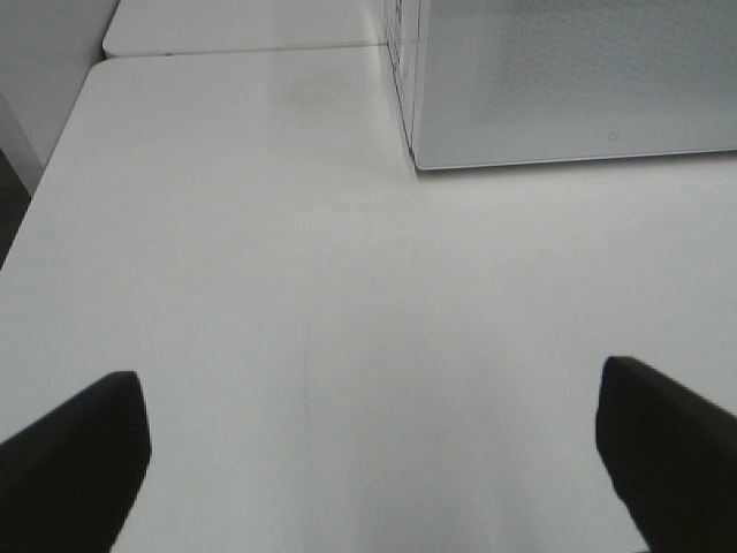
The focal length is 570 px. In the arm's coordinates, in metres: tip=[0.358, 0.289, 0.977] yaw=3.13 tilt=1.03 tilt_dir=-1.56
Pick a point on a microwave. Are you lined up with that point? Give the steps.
Microwave: at (504, 81)
Spot straight below the gripper: below the image
Error right in the image ≈ 0.110 m
Error up in the image ≈ 0.344 m
Image right, in the arm's axes = (cos(yaw), sin(yaw)) = (cos(3.13), sin(3.13)) = (-1.000, 0.012)
Image up, in the arm's axes = (-sin(yaw), cos(yaw)) = (-0.012, -1.000)
Move = error right × image right + error up × image up = 0.110 × (-1.000, 0.012) + 0.344 × (-0.012, -1.000) = (-0.114, -0.343) m
Target = tip + move = (0.358, 0.289) + (-0.114, -0.343) = (0.244, -0.054) m
Distance to move = √((-0.114)² + (-0.343)²) = 0.361 m
Lined up (within 0.02 m)? 0.361 ≥ 0.02, so no
